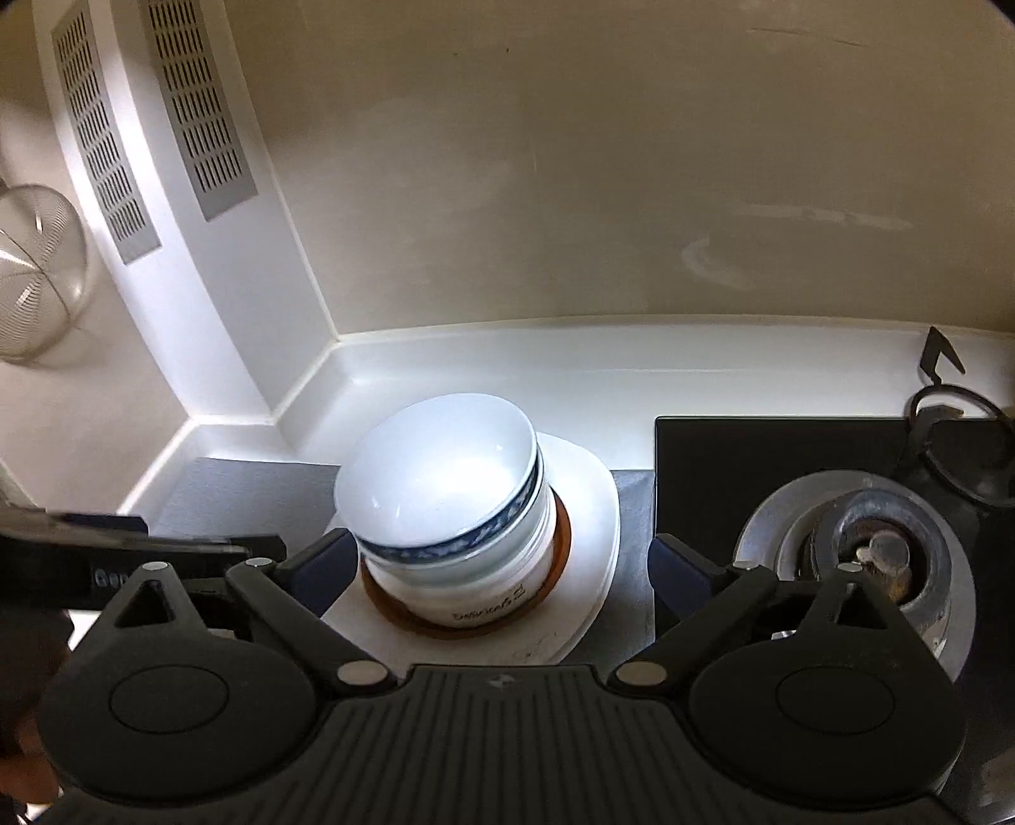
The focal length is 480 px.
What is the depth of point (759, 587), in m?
0.077
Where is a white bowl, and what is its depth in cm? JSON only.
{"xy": [392, 485], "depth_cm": 26.5}
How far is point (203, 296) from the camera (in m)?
0.354
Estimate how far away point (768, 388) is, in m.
0.404
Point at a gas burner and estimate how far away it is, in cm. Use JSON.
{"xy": [830, 520], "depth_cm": 24.5}
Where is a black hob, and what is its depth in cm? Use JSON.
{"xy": [717, 468], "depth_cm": 34.6}
